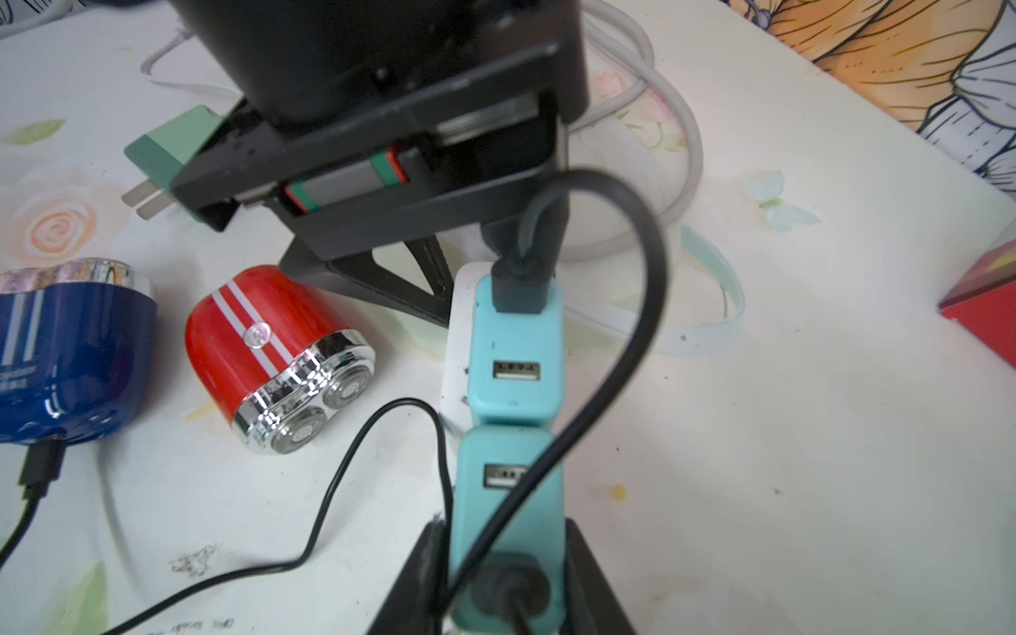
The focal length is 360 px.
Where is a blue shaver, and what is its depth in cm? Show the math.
Pixel: (75, 309)
Endpoints: (78, 259), (78, 442)
Apparent size = 442 - 259 = 183 px
Real size: about 6.9 cm
Distance = focal length * real size / apparent size = 360 * 6.9 / 183 = 13.6 cm
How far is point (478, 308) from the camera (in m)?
0.102
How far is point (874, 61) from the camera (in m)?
0.267
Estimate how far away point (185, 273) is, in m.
0.181
